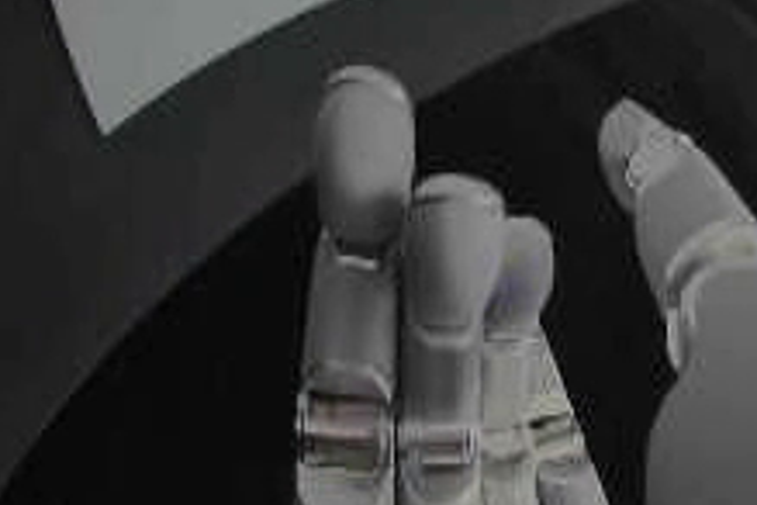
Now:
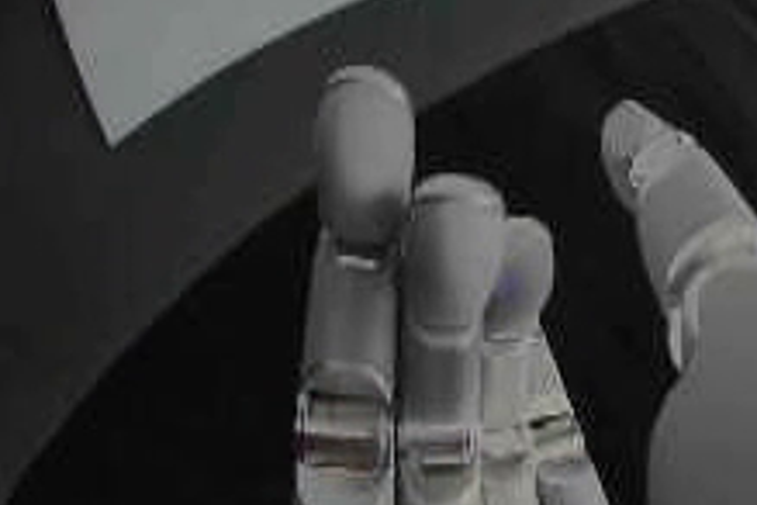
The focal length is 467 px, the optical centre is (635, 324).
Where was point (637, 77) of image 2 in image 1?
[635, 76]
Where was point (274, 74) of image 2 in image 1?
[268, 67]
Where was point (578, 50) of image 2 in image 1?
[577, 48]
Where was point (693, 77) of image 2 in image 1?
[691, 76]
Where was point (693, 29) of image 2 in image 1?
[691, 27]
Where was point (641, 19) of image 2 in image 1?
[639, 17]
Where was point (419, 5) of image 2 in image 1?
out of view
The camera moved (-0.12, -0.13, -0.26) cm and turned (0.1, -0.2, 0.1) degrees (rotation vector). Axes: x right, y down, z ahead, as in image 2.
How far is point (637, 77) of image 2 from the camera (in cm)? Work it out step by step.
Match in image 1: (635, 76)
Lens distortion: too large to triangulate
Depth by eye ≈ 110.1 cm
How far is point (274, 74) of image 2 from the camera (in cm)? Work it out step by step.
Match in image 1: (268, 67)
Lens distortion: too large to triangulate
Depth by eye ≈ 16.7 cm
